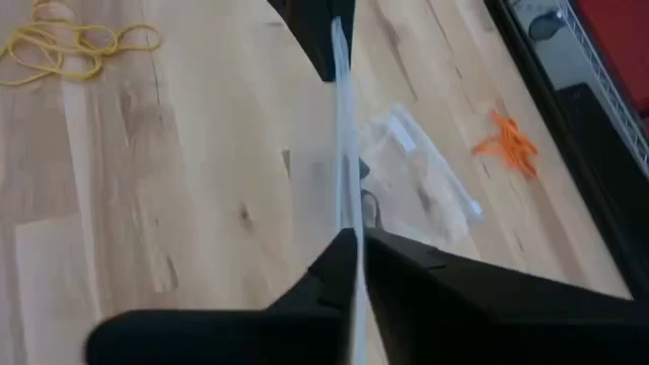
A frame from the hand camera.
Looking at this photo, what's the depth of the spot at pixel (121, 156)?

28.8 cm

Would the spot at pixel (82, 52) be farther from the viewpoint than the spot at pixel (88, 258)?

yes

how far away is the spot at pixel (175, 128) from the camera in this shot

30.9 cm

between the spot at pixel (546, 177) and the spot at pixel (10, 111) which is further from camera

the spot at pixel (546, 177)

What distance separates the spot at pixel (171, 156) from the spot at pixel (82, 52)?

13.3 cm

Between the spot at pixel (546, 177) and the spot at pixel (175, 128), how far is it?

43.3 cm

